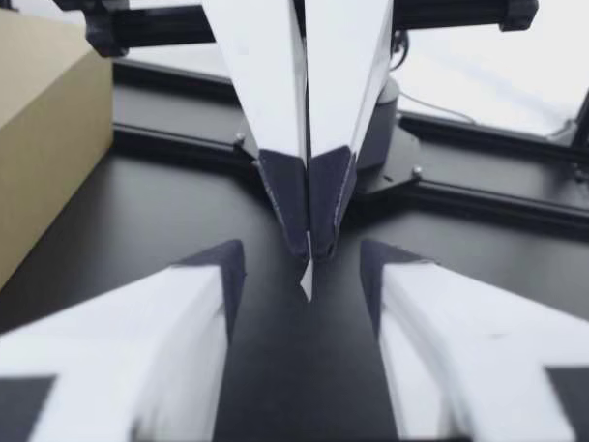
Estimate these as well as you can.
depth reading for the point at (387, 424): 0.411 metres
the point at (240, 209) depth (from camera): 0.588 metres
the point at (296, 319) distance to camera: 0.479 metres
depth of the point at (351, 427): 0.405 metres
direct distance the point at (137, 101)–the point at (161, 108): 0.033 metres
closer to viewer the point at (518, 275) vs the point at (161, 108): The point at (518, 275)
